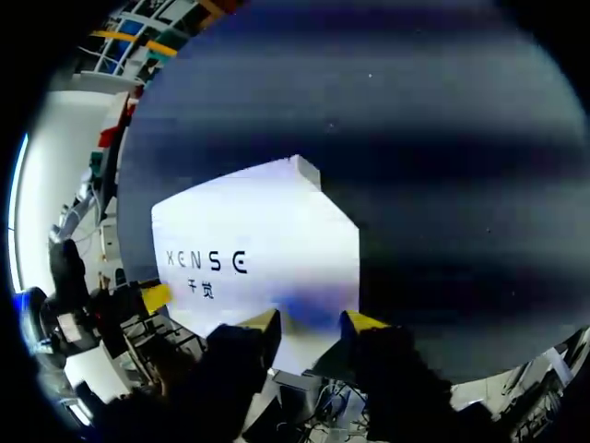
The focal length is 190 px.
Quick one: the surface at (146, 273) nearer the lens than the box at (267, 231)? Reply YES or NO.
NO
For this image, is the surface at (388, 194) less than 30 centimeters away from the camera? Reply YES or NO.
YES
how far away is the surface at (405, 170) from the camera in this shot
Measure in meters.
0.117 meters
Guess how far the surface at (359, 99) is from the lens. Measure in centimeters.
12.3 centimeters
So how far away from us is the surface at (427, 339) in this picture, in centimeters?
11.9 centimeters
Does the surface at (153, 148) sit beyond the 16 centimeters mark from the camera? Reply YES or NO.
YES
